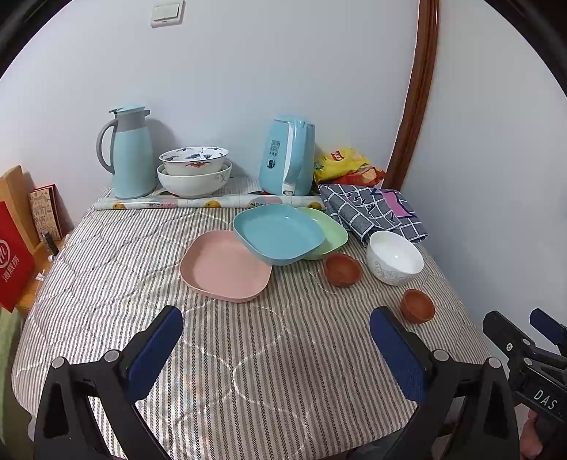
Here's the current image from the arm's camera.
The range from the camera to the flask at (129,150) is 426mm.
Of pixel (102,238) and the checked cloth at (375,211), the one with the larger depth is the checked cloth at (375,211).
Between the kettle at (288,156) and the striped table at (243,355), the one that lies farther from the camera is the kettle.
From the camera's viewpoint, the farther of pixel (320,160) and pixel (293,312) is pixel (320,160).
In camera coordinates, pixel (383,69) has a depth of 545mm.
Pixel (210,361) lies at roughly 233mm from the camera.
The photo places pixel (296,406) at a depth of 203mm.
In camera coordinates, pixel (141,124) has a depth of 429mm.
